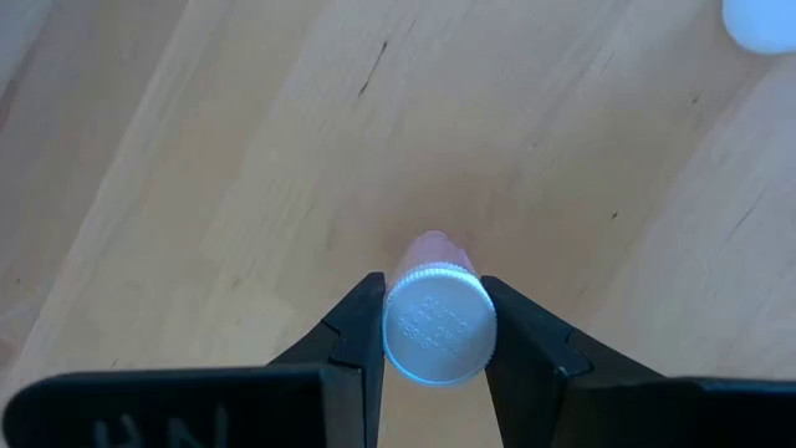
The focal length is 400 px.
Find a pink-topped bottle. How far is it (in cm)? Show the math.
Location: (440, 322)
Opposite edges: (384, 308), (493, 308)
Size in the image = 493 - 384 = 109 px
Actual size ≈ 2.3 cm
Depth = focal length · actual size / size in the image = 400 · 2.3 / 109 = 8.4 cm
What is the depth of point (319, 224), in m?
0.15
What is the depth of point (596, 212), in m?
0.15
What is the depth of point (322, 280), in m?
0.16
